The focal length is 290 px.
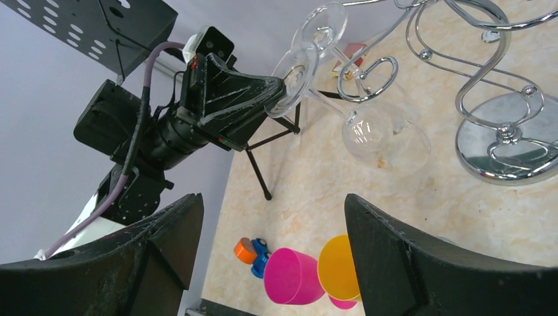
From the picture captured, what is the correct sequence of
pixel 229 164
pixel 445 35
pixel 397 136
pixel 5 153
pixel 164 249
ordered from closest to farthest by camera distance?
pixel 164 249 < pixel 397 136 < pixel 445 35 < pixel 5 153 < pixel 229 164

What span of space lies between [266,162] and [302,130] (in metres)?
0.155

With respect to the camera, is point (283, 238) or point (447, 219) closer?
point (447, 219)

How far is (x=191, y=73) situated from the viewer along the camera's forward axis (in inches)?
11.93

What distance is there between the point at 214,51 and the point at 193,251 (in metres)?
0.279

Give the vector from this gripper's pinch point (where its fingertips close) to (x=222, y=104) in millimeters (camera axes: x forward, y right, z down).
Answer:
(123, -50, -74)

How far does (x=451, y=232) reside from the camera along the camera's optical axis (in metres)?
0.439

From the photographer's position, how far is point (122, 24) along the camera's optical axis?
45.2 cm

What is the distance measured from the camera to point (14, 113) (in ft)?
2.261

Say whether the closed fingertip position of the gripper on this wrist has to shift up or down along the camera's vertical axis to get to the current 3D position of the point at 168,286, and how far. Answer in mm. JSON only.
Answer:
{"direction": "down", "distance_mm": 25}

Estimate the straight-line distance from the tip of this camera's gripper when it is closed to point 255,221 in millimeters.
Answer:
678

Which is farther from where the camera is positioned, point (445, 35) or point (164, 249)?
point (445, 35)

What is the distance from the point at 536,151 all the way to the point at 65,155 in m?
0.985

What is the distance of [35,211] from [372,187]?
78.7cm

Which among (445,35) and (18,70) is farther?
(18,70)

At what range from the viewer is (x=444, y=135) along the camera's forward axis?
505 mm

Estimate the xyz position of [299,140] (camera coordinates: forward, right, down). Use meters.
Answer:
(0.804, 0.056, -0.055)

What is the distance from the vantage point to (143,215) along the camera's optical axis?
1.140ft

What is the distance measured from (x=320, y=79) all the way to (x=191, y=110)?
24.44 inches

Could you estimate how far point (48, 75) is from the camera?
29.58 inches

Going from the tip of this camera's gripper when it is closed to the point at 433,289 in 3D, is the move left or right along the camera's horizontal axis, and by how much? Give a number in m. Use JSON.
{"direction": "right", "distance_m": 0.040}

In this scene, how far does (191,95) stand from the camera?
11.48 inches

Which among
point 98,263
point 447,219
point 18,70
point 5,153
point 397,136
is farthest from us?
point 18,70

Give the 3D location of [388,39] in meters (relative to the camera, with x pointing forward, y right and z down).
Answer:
(0.698, 0.270, -0.298)

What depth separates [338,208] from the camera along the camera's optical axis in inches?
24.23

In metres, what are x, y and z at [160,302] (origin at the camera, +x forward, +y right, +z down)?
(0.095, -0.040, 0.048)

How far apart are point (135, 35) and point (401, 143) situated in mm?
444
